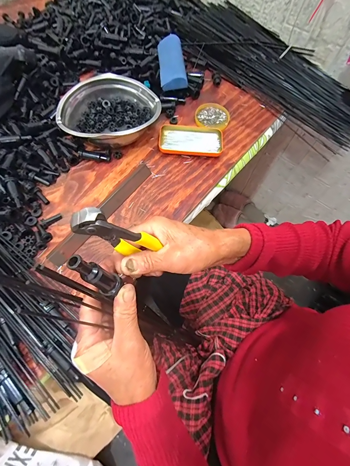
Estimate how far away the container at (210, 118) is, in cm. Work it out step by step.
Endpoints: (194, 117), (229, 117)
Actual span: about 8.6 cm
Span in the image = 229 - 194 = 35 px
Focal length: about 240 px
Depth = focal length * actual span / span in the image = 240 * 8.6 / 35 = 59.0 cm
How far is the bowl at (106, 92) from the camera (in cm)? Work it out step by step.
Endpoints: (55, 110), (161, 110)
Actual span: about 23.4 cm
Span in the image = 161 - 55 = 106 px
Depth = focal length * actual span / span in the image = 240 * 23.4 / 106 = 53.0 cm
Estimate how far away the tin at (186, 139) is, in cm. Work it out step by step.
Endpoints: (158, 138), (222, 143)
Actual span: about 14.7 cm
Span in the image = sqrt((222 - 158)^2 + (143 - 138)^2) = 64 px
Depth = focal length * actual span / span in the image = 240 * 14.7 / 64 = 55.1 cm
